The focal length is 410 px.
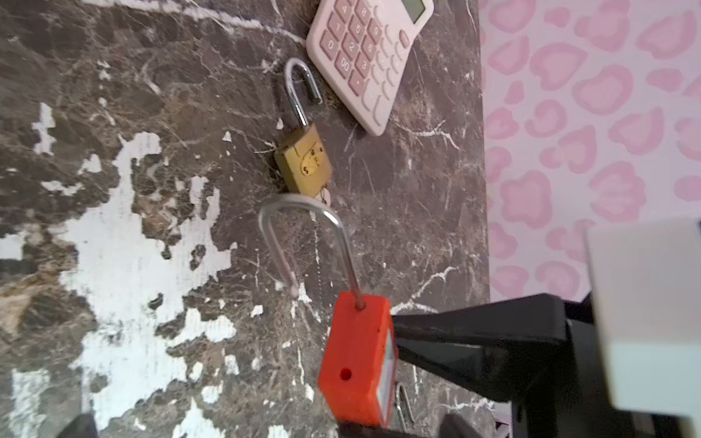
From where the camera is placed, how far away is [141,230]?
0.615ft

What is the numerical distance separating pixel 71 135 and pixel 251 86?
12.5cm

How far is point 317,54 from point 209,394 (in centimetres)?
23.0

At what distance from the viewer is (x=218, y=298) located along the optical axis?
0.230 meters

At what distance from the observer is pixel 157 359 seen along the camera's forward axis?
0.194 metres

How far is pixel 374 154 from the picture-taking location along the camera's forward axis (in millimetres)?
401

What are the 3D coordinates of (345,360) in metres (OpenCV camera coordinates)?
(-0.004, 0.048, 0.156)

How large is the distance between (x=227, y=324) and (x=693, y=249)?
0.661 feet

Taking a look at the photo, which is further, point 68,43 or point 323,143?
point 323,143

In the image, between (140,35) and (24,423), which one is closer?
(24,423)

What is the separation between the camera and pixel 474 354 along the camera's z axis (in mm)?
207

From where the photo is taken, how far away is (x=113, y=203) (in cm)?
17.5

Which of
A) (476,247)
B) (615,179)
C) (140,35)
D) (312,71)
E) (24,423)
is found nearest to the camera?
(24,423)

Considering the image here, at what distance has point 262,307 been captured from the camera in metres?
0.261

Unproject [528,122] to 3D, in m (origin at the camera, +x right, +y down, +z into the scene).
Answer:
(0.288, -0.154, 0.772)

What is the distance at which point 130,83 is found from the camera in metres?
0.184

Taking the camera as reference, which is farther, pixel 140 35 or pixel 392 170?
pixel 392 170

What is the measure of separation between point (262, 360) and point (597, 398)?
17.3 cm

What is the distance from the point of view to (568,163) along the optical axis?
74.4 centimetres

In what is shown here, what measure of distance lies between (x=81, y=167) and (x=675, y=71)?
0.787m

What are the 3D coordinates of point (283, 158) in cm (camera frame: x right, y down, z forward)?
(-4.6, -3.7, 26.6)

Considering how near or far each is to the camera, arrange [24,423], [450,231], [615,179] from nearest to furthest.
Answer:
1. [24,423]
2. [450,231]
3. [615,179]

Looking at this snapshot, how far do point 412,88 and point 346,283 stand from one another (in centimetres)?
24.4
